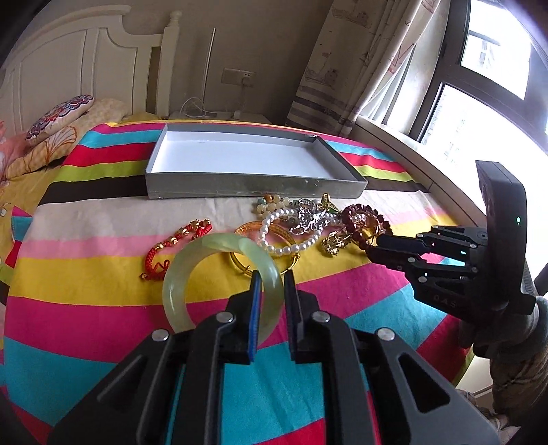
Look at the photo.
Prompt: Depth check: which is nearer the camera, pixel (x=210, y=335) or pixel (x=287, y=399)?
Response: Pixel (x=210, y=335)

Prompt: Depth check: which is nearer the camera, pixel (x=233, y=391) or pixel (x=206, y=310)?
Response: Pixel (x=233, y=391)

Prompt: Depth check: which is nearer the camera, pixel (x=219, y=354) or pixel (x=361, y=68)?
Response: Pixel (x=219, y=354)

Prompt: Let me know whether pixel (x=297, y=356) is farther from the camera than 1 inch. Yes or no?
Response: Yes

Prompt: Could you tell me how far apart pixel (x=287, y=399) and pixel (x=297, y=356) really are (inches)? No need to be exact.
Response: 3 inches

